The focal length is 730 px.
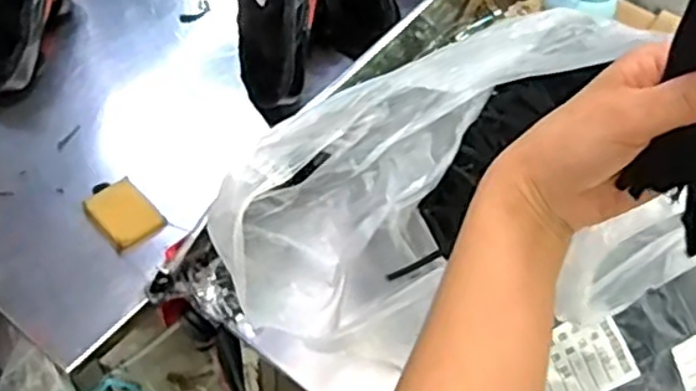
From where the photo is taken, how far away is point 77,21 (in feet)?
3.012

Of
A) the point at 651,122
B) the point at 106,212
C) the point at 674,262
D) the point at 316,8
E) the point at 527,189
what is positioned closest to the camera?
the point at 651,122

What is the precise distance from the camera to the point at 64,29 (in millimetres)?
911

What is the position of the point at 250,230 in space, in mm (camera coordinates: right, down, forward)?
(-73, 26, 548)

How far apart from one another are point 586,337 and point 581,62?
0.204 m

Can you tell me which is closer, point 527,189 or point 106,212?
point 527,189

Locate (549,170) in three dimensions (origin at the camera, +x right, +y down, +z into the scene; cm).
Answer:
(9.3, -1.2, 33.8)

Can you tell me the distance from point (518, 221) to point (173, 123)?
0.562m

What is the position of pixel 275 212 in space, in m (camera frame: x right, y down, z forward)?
(-0.057, 0.014, 0.574)

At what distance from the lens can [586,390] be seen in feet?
1.742

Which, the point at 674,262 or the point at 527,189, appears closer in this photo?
the point at 527,189

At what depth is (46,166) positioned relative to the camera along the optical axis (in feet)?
2.487

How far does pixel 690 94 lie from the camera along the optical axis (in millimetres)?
305

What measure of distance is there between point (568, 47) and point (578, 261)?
245mm

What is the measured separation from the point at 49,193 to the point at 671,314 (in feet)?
1.909

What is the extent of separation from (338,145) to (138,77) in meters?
0.373

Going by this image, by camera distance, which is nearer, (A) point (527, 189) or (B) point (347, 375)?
(A) point (527, 189)

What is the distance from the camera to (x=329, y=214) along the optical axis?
1.920 ft

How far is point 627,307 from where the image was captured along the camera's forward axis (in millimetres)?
525

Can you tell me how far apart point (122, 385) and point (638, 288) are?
478 millimetres

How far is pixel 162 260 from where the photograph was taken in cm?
69.5

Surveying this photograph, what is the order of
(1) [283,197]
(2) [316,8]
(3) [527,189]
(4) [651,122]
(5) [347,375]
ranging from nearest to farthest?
(4) [651,122] → (3) [527,189] → (1) [283,197] → (5) [347,375] → (2) [316,8]

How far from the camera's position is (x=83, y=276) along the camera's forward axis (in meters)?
0.678
